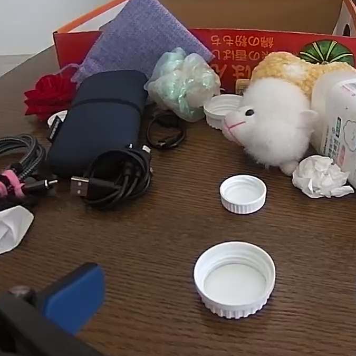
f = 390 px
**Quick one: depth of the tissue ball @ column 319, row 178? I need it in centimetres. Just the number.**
25.7

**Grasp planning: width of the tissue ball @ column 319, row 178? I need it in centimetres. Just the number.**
3.8

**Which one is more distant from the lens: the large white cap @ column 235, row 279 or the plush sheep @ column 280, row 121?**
plush sheep

